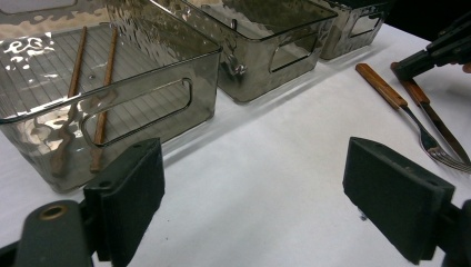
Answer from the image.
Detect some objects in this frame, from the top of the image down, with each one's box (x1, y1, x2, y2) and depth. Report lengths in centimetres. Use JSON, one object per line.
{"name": "clear gray plastic bin", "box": [0, 0, 221, 192], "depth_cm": 26.0}
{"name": "clear gray plastic bin", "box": [154, 0, 337, 102], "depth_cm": 22.7}
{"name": "clear gray plastic bin", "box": [311, 0, 394, 60], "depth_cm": 34.4}
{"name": "wooden chopstick", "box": [90, 27, 118, 174], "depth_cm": 20.4}
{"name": "wooden chopstick", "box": [50, 27, 87, 177], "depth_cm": 15.4}
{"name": "fork with wooden handle", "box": [355, 63, 471, 174], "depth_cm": 25.4}

